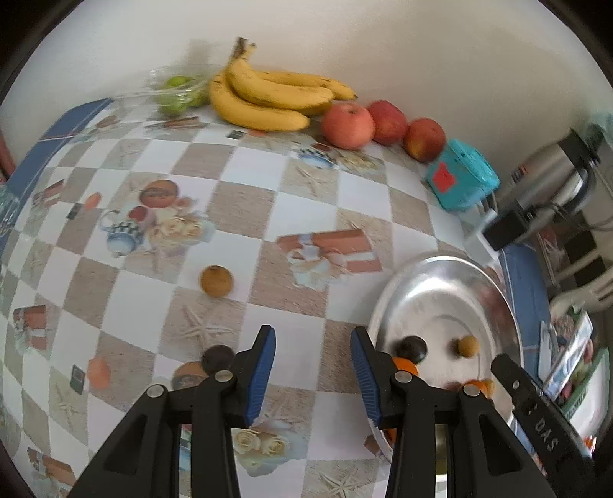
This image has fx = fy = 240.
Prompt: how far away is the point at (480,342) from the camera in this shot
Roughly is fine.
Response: Estimated at 22 cm.

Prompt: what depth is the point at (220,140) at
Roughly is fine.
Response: I'd say 26 cm.

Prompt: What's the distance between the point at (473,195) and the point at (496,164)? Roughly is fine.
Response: Approximately 27 cm.

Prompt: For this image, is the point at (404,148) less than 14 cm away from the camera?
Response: no

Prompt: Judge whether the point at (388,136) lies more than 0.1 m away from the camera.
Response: yes

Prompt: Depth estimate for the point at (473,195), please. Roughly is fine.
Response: Looks like 27 cm.

